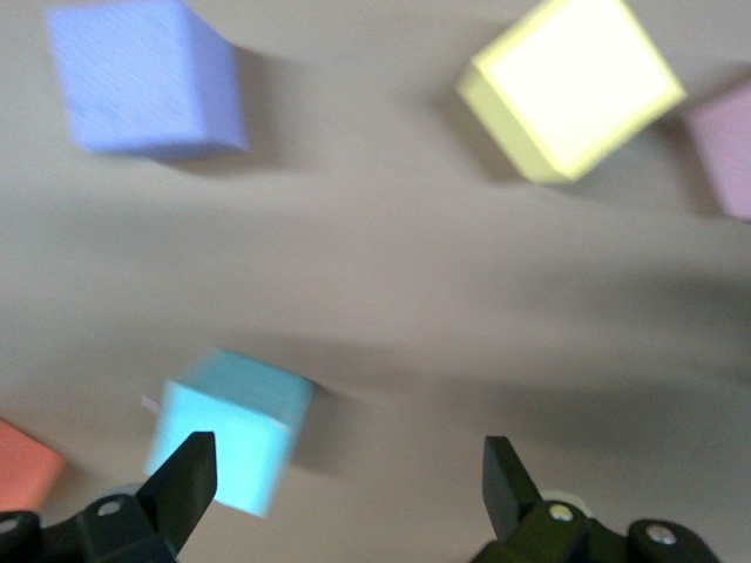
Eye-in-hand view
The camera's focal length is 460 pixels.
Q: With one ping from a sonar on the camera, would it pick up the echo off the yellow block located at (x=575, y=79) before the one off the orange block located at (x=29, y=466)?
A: yes
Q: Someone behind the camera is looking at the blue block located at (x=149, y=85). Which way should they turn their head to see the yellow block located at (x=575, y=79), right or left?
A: right
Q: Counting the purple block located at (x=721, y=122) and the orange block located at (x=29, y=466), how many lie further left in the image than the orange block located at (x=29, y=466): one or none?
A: none
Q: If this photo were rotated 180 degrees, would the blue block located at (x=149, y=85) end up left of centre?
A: no
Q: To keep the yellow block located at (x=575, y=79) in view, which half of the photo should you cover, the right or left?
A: left
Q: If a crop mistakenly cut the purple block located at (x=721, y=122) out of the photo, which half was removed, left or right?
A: right
